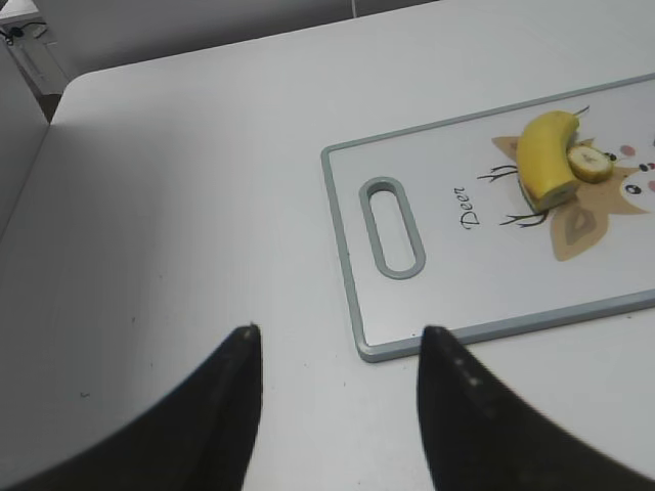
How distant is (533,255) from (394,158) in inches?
5.87

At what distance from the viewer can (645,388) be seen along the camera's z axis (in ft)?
1.002

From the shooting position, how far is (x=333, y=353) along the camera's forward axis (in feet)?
1.150

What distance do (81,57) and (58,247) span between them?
1.011 feet

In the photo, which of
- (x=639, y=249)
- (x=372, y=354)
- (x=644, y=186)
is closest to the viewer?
(x=372, y=354)

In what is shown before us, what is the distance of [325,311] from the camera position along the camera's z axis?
0.372 metres

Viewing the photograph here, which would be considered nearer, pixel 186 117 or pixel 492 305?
pixel 492 305

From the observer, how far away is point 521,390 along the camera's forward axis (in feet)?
1.037

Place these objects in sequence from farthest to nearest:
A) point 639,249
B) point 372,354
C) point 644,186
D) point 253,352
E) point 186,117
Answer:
point 186,117 → point 644,186 → point 639,249 → point 372,354 → point 253,352

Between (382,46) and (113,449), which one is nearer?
(113,449)

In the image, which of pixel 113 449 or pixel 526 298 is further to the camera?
pixel 526 298

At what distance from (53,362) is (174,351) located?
9.5 centimetres

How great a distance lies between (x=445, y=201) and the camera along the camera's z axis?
0.414 m

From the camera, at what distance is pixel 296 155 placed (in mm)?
483

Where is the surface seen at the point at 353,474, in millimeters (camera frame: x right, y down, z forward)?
(15, 146, 301)

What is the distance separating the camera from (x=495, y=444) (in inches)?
3.07

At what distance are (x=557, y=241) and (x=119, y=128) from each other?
45.4cm

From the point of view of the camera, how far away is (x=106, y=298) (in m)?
0.413

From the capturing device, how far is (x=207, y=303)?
0.394 m

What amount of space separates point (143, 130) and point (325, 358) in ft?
1.123

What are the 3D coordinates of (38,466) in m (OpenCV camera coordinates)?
(-0.192, 0.158, 0.335)

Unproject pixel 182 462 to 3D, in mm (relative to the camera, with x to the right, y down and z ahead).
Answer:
(-20, 33, 71)

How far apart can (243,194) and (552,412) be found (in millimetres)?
300
